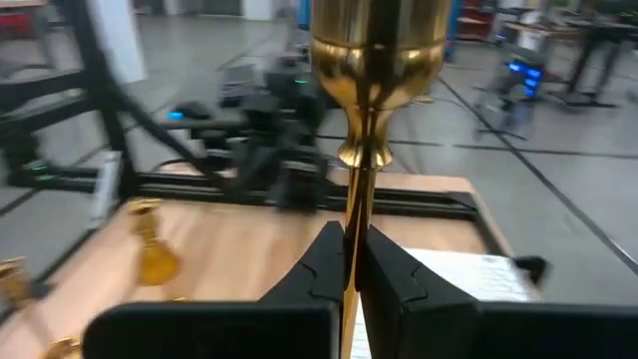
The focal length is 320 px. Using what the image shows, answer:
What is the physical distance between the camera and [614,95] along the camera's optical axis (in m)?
4.177

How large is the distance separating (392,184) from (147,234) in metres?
0.522

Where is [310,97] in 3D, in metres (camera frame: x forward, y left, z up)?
(0.490, 0.014, 0.128)

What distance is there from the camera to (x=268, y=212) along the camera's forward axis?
2.196ft

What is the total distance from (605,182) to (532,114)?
1.362 meters

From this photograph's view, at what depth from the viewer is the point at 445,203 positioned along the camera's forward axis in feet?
2.274

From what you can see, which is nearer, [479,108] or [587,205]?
[587,205]

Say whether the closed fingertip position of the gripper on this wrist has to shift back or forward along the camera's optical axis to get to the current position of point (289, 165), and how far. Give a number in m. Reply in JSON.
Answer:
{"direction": "forward", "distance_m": 0.344}

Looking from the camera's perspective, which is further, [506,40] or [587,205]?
[506,40]

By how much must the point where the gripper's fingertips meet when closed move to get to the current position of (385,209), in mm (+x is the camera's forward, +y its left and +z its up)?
(572, -126, -40)

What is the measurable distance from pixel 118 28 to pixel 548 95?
5.118 m

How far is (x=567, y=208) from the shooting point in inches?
87.45

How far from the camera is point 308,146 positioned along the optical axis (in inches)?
17.91

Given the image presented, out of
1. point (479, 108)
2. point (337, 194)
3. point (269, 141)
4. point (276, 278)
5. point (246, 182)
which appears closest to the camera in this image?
point (246, 182)

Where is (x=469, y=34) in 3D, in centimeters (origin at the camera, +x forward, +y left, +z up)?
(540.6, -250.0, 247.2)

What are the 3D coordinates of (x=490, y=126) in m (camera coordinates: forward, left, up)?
(3.391, -1.795, 0.585)

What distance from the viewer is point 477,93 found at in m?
4.049

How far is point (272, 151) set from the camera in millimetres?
430

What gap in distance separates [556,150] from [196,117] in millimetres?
3267

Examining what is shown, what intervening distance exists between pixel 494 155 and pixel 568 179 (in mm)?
575

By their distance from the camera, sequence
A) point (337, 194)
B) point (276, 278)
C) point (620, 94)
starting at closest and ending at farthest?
1. point (276, 278)
2. point (337, 194)
3. point (620, 94)

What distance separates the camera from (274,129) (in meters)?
0.449

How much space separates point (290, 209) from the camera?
2.227 feet

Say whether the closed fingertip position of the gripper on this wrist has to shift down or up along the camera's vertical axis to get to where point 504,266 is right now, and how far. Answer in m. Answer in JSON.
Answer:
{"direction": "down", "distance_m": 0.079}

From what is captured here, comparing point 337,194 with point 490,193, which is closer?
point 337,194

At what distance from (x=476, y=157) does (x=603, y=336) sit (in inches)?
122.52

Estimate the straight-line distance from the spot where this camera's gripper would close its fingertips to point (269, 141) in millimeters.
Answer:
346
